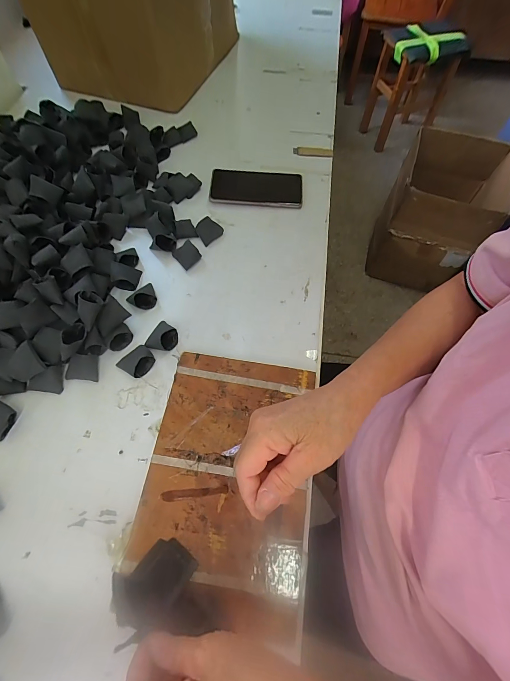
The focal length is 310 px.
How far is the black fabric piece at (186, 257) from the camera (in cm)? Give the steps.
Endpoints: (176, 247), (193, 266)
Real size ≈ 3.9 cm
Size in the image = √((193 - 176)² + (266 - 247)²) = 25 px
Depth = focal length · real size / size in the image = 310 · 3.9 / 25 = 48.4 cm
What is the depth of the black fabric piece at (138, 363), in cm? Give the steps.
Endpoints: (126, 373), (149, 349)
Real size ≈ 4.3 cm
Size in the image = √((149 - 126)² + (373 - 349)²) = 33 px
Depth = focal length · real size / size in the image = 310 · 4.3 / 33 = 40.4 cm
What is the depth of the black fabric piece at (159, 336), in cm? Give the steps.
Endpoints: (167, 323), (150, 349)
Real size ≈ 4.2 cm
Size in the image = √((167 - 150)² + (349 - 323)²) = 31 px
Depth = focal length · real size / size in the image = 310 · 4.2 / 31 = 42.0 cm
